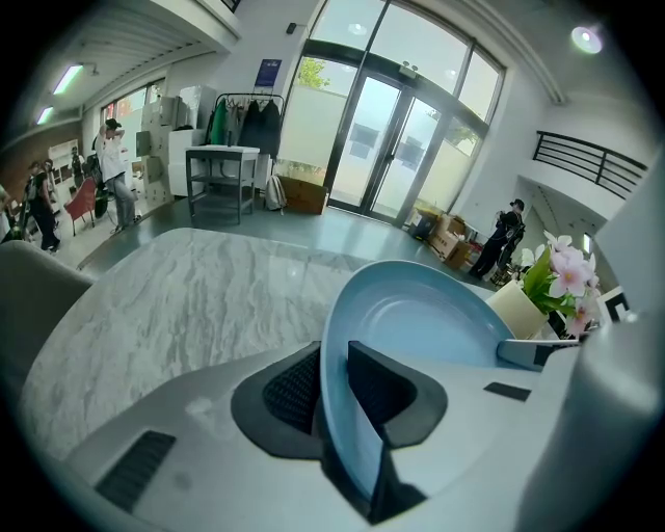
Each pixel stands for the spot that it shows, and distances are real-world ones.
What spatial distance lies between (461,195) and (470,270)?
4.677 feet

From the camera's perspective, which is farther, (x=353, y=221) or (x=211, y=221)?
(x=353, y=221)

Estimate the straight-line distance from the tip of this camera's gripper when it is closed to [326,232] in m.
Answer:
1.813

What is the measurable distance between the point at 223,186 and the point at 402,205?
292.4 cm

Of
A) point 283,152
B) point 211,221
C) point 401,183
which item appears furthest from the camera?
point 401,183

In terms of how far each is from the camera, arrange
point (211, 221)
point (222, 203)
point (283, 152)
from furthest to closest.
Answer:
point (283, 152), point (222, 203), point (211, 221)

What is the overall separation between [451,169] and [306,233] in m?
2.861

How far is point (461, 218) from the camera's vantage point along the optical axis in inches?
95.95

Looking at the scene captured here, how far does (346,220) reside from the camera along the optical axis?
2.328 m

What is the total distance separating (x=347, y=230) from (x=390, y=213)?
46.74 inches

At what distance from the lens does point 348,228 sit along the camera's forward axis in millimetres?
2130

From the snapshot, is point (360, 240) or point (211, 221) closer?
point (211, 221)

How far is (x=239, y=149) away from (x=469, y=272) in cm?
369.0

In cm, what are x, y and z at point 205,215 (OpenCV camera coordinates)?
(-146.0, -56.4, 142.2)

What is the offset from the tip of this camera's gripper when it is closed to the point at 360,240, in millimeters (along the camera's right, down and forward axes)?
(303, -370, 1830)

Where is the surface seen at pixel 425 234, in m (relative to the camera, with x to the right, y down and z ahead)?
(1.678, -0.585, 2.659)

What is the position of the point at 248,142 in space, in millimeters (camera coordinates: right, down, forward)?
(-1081, -1541, 1518)

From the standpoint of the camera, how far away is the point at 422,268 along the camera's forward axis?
189 millimetres

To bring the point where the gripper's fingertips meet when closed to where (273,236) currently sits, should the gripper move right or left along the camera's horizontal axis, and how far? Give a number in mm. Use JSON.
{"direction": "left", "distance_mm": 619}

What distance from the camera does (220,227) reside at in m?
1.343

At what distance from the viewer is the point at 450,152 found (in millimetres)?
2032

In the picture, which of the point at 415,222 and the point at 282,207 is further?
the point at 415,222

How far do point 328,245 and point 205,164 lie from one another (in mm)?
2192

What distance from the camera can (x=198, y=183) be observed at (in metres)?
1.690

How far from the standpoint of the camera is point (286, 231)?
161.4 cm

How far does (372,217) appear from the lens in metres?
2.770
